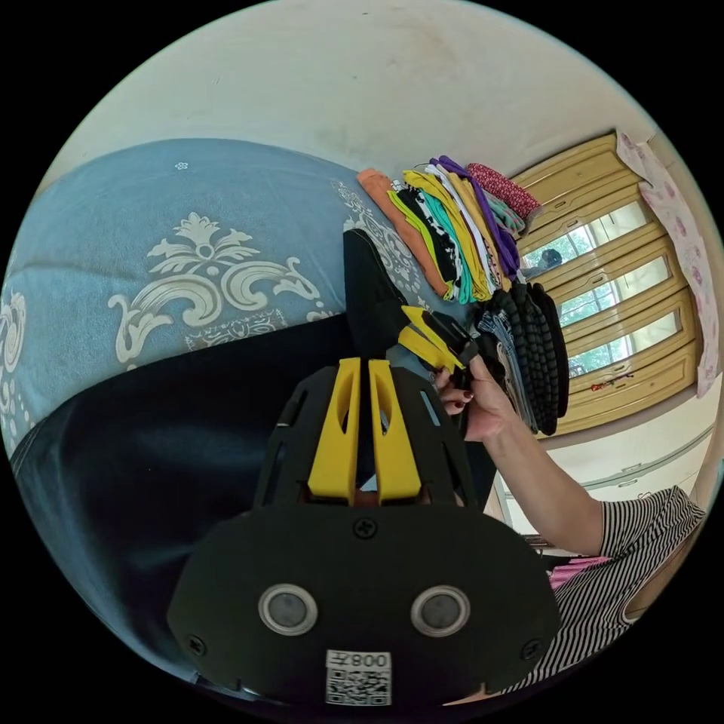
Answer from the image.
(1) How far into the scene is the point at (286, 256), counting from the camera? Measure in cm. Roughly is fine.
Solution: Approx. 27 cm.
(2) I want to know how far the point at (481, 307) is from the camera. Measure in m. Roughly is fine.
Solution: Approx. 0.59 m.
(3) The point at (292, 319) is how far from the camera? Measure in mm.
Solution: Approx. 249 mm.
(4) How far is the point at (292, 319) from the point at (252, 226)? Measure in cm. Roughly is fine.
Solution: Approx. 16 cm.
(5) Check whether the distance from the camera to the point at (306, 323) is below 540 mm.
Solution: Yes.
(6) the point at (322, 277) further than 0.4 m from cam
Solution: No.
